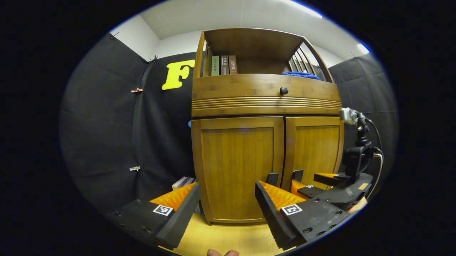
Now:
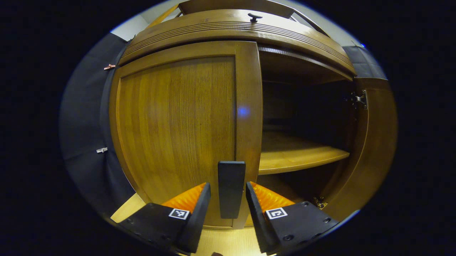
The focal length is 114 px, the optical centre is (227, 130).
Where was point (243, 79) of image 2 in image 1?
[276, 139]
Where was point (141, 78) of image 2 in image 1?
[222, 134]
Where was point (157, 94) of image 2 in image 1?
[235, 145]
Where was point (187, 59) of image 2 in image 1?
[250, 128]
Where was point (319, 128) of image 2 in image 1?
hidden
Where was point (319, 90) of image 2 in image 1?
hidden
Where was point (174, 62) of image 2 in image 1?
[244, 129]
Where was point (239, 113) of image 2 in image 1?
[274, 154]
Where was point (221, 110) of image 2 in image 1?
[267, 153]
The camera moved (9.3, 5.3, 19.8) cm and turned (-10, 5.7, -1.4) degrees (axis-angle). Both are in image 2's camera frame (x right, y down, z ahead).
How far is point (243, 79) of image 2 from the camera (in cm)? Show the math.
Same point in image 1: (276, 139)
Lens distortion: too large to triangulate
Estimated depth ≈ 13.2 cm
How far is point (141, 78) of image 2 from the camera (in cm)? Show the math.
Same point in image 1: (222, 134)
Lens distortion: too large to triangulate
Estimated depth ≈ 12.8 cm
